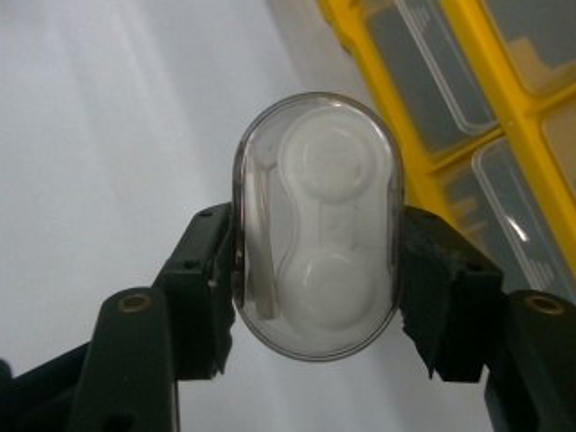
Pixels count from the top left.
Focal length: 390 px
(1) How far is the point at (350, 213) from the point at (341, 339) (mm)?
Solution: ~26 mm
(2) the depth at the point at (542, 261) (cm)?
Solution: ~16.3 cm
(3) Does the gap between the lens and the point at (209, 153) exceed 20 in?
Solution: no
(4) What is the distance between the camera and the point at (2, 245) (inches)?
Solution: ~10.0 in
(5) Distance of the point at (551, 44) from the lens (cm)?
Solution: ~14.0 cm
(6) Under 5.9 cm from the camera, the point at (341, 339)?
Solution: no
